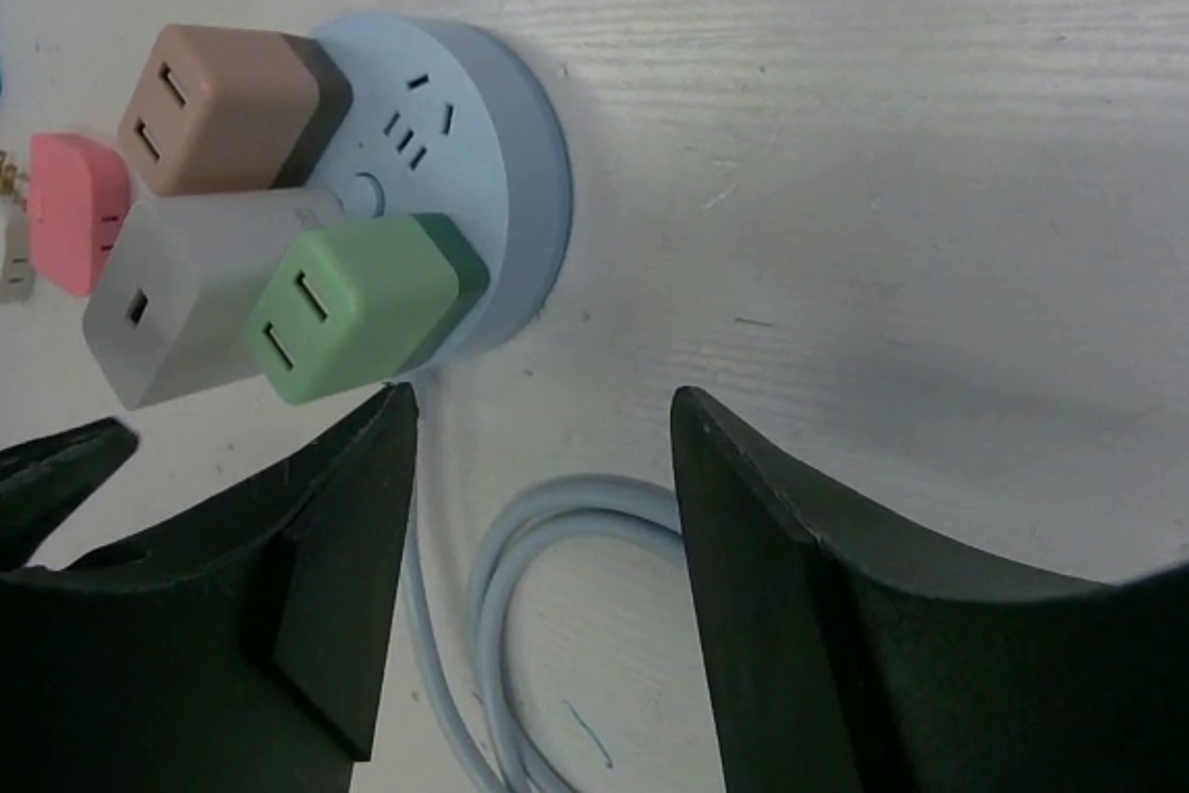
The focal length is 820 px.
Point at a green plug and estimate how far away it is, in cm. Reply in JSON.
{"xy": [364, 295], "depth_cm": 17.3}
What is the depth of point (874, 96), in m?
0.176
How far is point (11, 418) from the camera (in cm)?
44.7
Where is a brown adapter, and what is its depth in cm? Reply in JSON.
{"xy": [235, 108], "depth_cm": 19.4}
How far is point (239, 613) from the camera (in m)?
0.065
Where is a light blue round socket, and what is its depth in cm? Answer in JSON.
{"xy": [453, 129], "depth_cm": 20.6}
